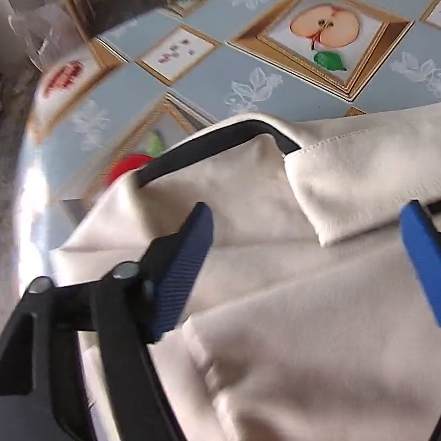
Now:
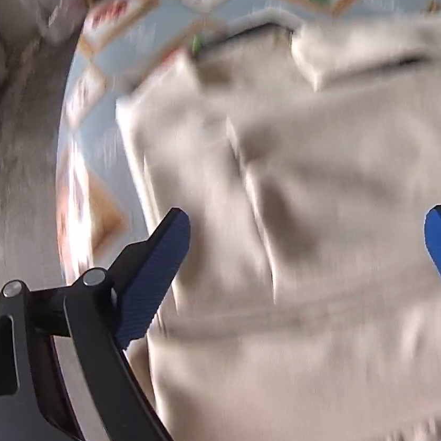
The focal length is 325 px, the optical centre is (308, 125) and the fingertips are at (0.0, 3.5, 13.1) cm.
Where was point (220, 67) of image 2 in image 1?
[178, 197]
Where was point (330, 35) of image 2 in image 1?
[346, 152]
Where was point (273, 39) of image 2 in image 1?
[257, 150]
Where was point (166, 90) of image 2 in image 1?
[105, 237]
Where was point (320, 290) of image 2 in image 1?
out of view
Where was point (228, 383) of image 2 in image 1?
out of view
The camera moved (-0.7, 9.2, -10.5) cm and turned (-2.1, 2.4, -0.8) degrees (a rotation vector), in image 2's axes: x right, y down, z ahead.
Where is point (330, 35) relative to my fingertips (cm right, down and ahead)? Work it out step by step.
In image 1: (346, 152)
Lens distortion: small
With the camera's turn undone = (346, 152) rotated by (2.1, -2.4, 0.8) degrees = (332, 140)
Parallax in y = 140 - 35 = 105 px
Pixels from centre = 140 - 125 = 15 px
Depth = (focal length * move down - pixels from centre * move ahead) / parallax = (325 * 9.2 - 15 * (-10.5)) / 105 = (2990 - (-157.5)) / 105 = 3147.5 / 105 = 30.0 cm
Right of the camera: about 2.1 cm
Down from the camera: about -8.6 cm
From the fingertips = (right, down, depth) - fingertips = (2.1, -8.6, 30.0) - (0.0, 3.5, 13.1) = (2.1, -12.1, 16.9) cm
Between the fingers? no
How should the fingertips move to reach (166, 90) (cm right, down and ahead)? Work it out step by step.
In image 1: (105, 237)
Lens distortion: too large to triangulate
Depth: about 26.3 cm
Right of the camera: about -12.4 cm
Down from the camera: about -3.1 cm
From the fingertips = (right, down, depth) - fingertips = (-12.4, -3.1, 26.3) - (0.0, 3.5, 13.1) = (-12.4, -6.6, 13.2) cm
Between the fingers? no
